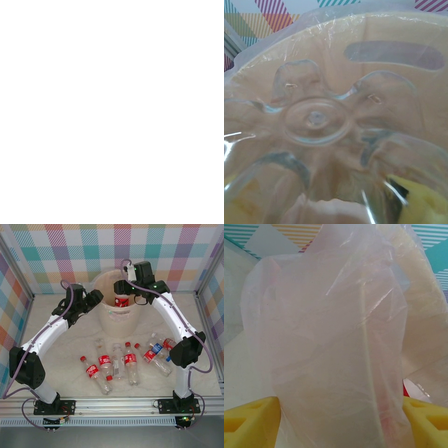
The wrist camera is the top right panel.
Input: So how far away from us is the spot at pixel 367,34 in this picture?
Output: approx. 173 millimetres
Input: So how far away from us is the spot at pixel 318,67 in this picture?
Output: approx. 199 millimetres
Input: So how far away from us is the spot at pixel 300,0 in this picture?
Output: approx. 384 millimetres
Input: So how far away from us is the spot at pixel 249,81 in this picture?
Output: approx. 179 millimetres
